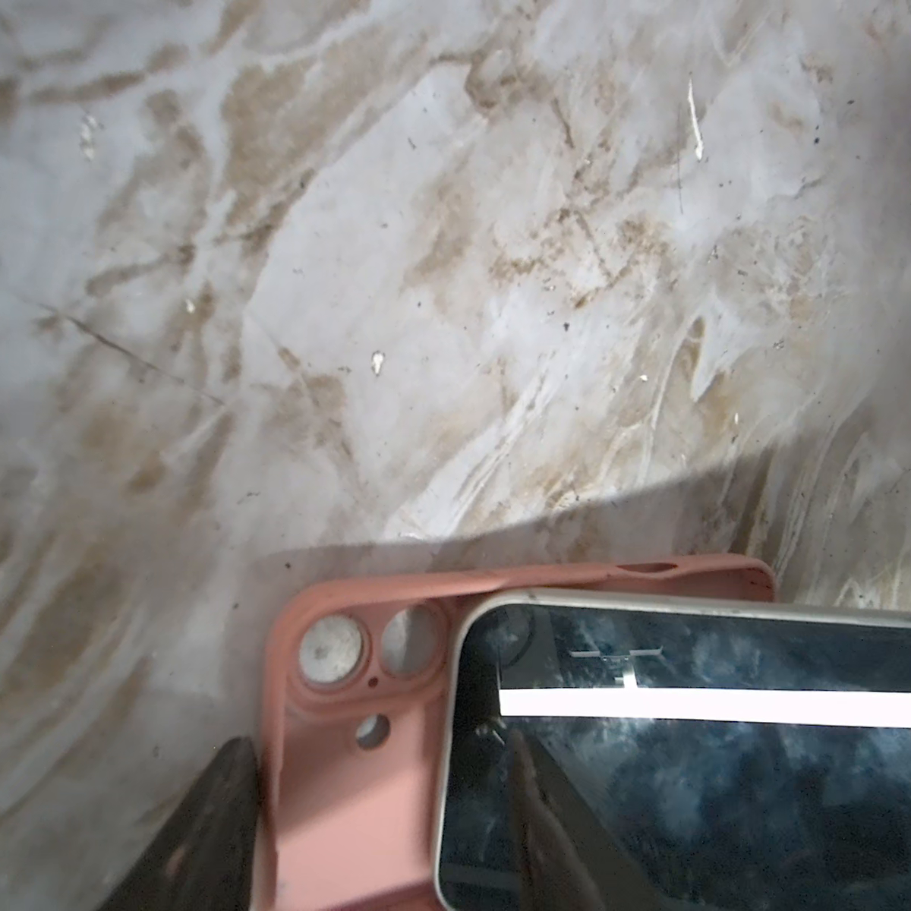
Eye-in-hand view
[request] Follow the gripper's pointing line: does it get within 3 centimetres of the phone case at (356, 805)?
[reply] Yes.
